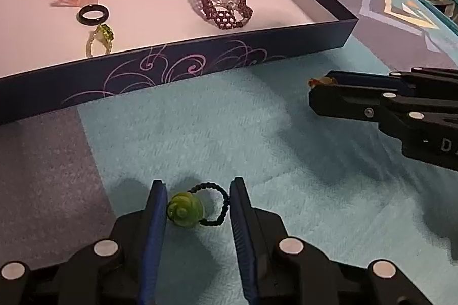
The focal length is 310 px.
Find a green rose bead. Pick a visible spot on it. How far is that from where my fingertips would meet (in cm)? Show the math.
Where the fingertips would meet: at (195, 190), depth: about 13.1 cm
Green rose bead: at (184, 210), depth: about 12.0 cm
Ahead = object depth - fingertip depth = 12.0 - 13.1 = -1.1 cm
Right of the fingertips: about -0.4 cm
Down from the fingertips: about 0.6 cm
Distance = sqrt(ahead^2 + right^2 + down^2) = sqrt((-1.1)^2 + (-0.4)^2 + 0.6^2) = 1.3 cm
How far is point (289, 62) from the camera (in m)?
0.22
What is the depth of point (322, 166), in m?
0.16
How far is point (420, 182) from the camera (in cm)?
16.6
